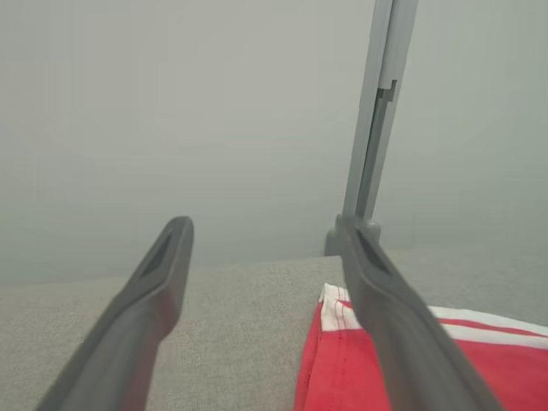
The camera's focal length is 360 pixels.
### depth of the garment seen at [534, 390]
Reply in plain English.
The garment seen at [534, 390] lies at roughly 19.9 centimetres from the camera.

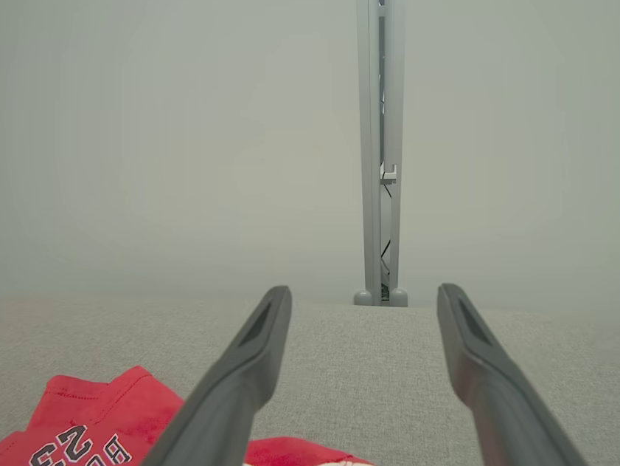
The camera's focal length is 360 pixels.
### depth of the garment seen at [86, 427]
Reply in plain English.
The garment seen at [86, 427] lies at roughly 24.9 centimetres from the camera.

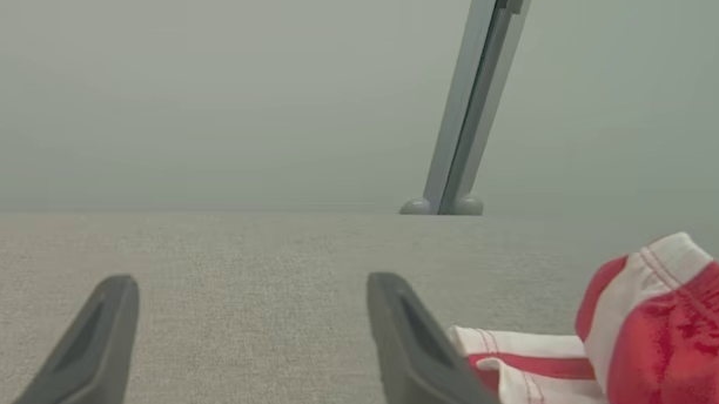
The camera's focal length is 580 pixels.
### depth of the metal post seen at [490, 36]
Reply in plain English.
The metal post seen at [490, 36] lies at roughly 71.4 centimetres from the camera.

